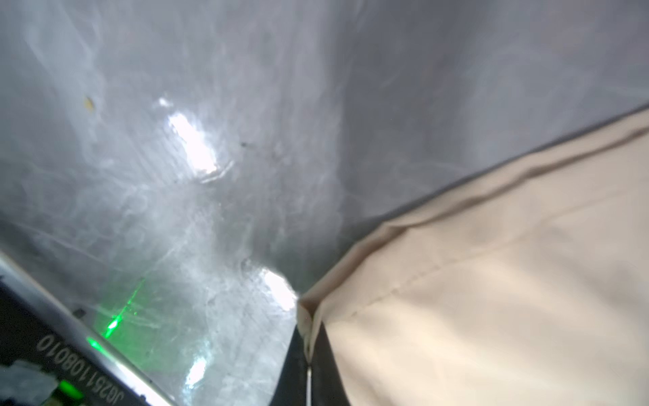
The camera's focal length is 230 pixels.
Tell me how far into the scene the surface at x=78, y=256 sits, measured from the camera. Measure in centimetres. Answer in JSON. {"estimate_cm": 8.7}
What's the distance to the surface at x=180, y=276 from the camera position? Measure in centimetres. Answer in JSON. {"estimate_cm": 9.5}
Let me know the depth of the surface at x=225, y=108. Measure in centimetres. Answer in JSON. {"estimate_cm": 7.5}
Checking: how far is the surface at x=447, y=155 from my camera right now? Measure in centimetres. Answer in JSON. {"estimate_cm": 9.0}
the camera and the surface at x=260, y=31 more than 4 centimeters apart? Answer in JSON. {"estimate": true}
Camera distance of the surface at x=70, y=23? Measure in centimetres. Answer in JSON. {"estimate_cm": 6.3}
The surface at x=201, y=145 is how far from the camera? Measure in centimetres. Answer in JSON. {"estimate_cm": 7.8}
